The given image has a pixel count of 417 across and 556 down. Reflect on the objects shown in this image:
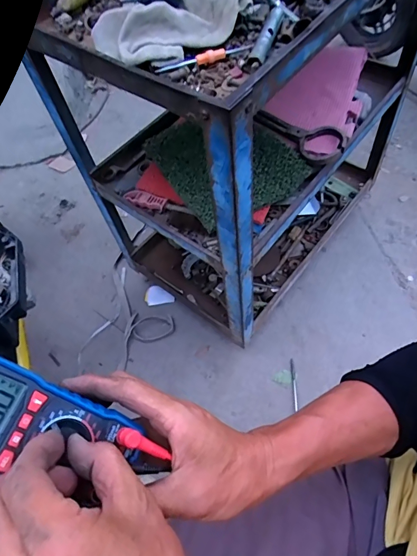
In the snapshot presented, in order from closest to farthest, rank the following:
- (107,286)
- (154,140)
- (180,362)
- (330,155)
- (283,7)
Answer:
(283,7), (330,155), (154,140), (180,362), (107,286)

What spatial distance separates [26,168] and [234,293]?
3.364ft

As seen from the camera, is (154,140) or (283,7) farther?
(154,140)

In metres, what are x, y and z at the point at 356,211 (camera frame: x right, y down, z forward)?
(0.443, -0.198, 1.139)

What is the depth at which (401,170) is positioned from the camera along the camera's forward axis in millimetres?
1226

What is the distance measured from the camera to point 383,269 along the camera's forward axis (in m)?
1.052

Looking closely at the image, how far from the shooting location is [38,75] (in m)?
0.562

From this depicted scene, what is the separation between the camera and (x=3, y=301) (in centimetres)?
65.1

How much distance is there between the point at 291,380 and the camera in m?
0.913

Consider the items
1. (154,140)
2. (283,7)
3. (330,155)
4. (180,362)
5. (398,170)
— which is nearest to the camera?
(283,7)

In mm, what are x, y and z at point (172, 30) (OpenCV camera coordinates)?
(-44, -303, 465)

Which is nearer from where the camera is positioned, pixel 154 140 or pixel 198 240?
pixel 198 240

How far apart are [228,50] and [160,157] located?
302 mm

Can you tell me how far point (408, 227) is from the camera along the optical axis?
111.0 centimetres

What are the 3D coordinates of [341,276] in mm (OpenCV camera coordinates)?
(362, -5, 1037)

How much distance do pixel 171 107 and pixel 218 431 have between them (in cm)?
33.1

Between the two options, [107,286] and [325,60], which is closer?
[325,60]

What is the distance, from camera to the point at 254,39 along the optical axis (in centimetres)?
47.3

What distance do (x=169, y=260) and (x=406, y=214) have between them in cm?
72.5

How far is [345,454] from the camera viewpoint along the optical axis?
323 millimetres

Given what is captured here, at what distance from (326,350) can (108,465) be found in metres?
0.793

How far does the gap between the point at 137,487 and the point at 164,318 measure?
78.5 centimetres

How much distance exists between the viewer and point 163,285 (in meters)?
0.979
